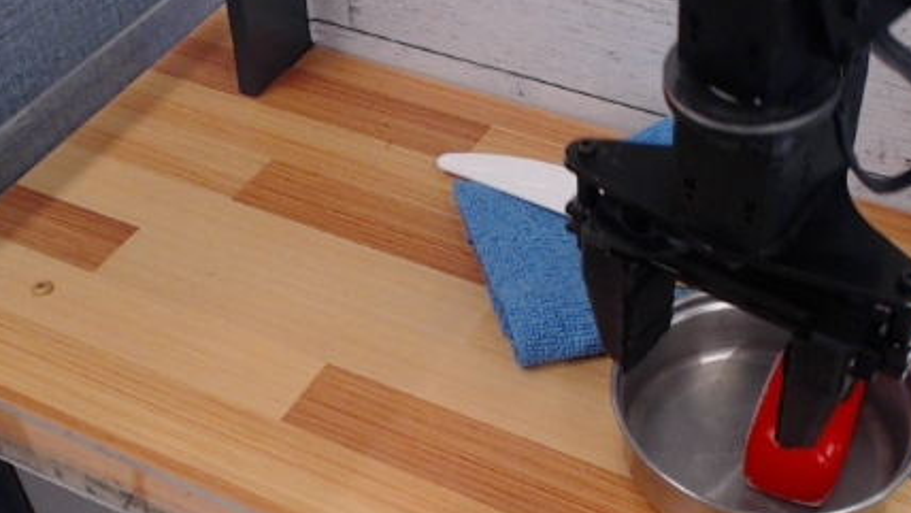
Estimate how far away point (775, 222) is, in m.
0.31
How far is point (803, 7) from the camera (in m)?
0.27
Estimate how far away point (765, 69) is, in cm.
27.5
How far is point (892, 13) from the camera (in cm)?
28.1
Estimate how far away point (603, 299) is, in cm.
36.1
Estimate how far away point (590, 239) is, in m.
0.35
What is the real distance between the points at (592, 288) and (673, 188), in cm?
5.1
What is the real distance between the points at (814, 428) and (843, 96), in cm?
8.8
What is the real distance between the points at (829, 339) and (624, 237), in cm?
6.3
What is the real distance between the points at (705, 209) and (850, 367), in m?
0.05
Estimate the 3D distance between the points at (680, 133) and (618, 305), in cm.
6.8
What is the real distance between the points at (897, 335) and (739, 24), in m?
0.09
